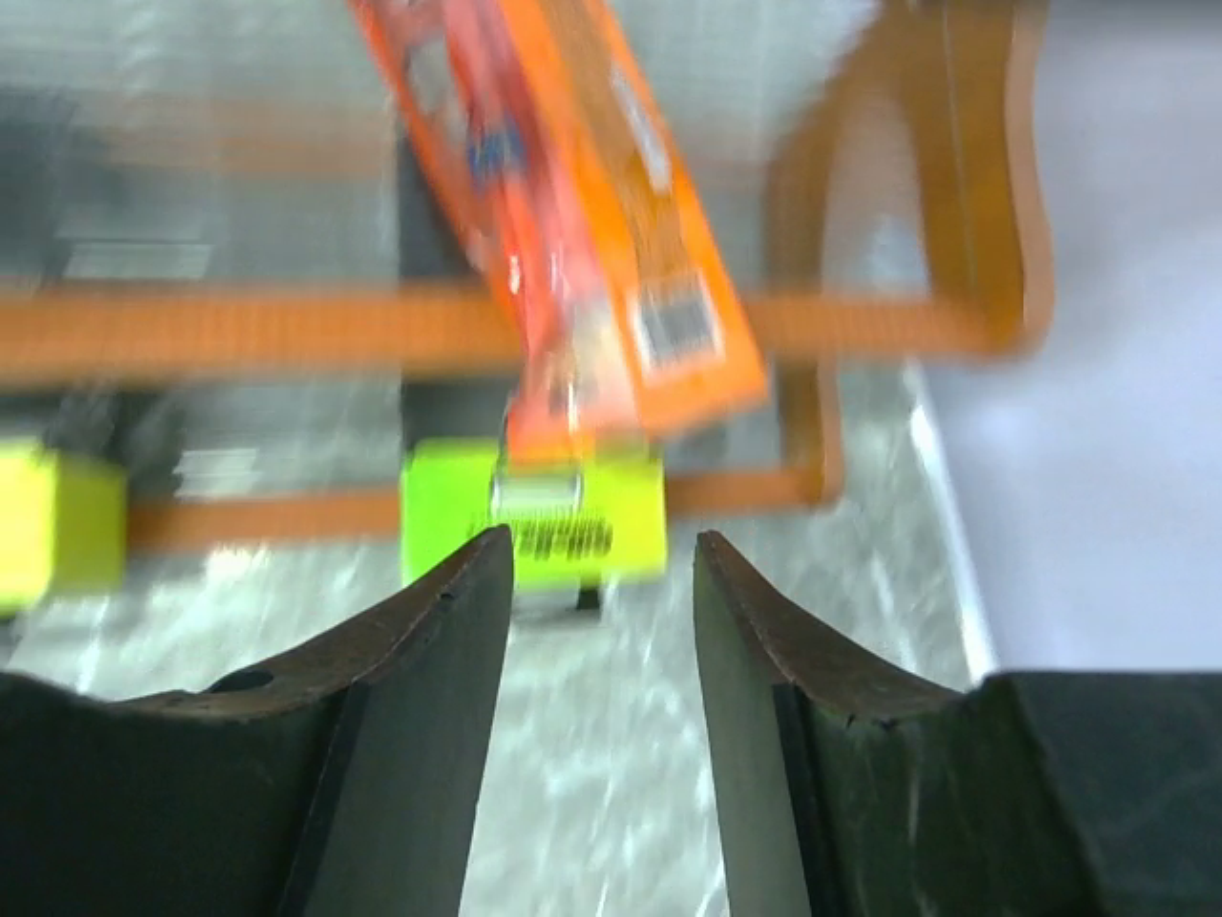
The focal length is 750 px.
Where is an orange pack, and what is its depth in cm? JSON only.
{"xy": [545, 148], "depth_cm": 18.4}
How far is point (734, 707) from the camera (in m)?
0.094
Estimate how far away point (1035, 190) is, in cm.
22.6
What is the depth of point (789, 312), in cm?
22.2
